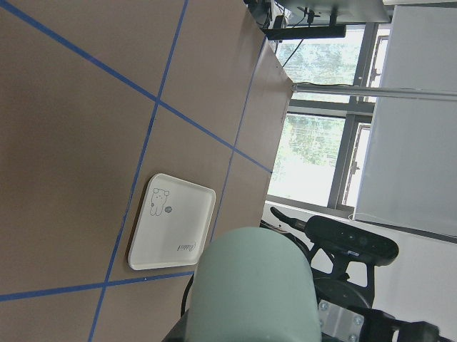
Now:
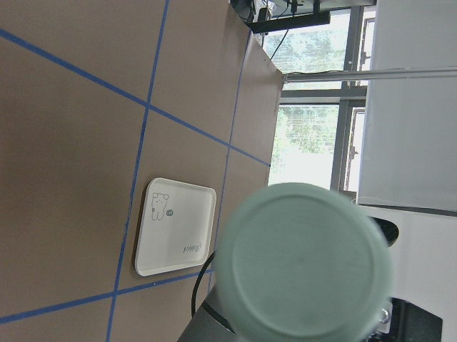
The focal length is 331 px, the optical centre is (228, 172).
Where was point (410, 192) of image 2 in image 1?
[407, 212]
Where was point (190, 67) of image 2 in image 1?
[203, 67]
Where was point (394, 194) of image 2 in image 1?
[391, 213]
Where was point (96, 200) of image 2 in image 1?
[97, 190]
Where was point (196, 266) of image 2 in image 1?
[189, 266]
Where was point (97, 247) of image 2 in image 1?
[93, 237]
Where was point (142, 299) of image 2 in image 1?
[132, 293]
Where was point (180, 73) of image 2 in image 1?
[192, 71]
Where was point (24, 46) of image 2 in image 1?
[42, 30]
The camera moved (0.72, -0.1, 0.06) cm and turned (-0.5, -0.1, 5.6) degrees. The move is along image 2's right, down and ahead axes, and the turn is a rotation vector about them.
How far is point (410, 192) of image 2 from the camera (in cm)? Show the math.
Same point in image 1: (407, 212)
Lens distortion: small
Corrected for the turn = (407, 212) rotated by (0.5, 0.1, -5.6) degrees = (411, 191)
Shift in x = 411 - 410 = 1 px, too small to triangulate
Estimated depth ≈ 230.9 cm
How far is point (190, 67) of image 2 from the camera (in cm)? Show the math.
Same point in image 1: (203, 67)
Lens distortion: small
Corrected for the turn = (203, 67) rotated by (0.5, 0.1, -5.6) degrees = (193, 67)
Shift in x = 193 - 190 = 3 px, too small to triangulate
Estimated depth ≈ 84.6 cm
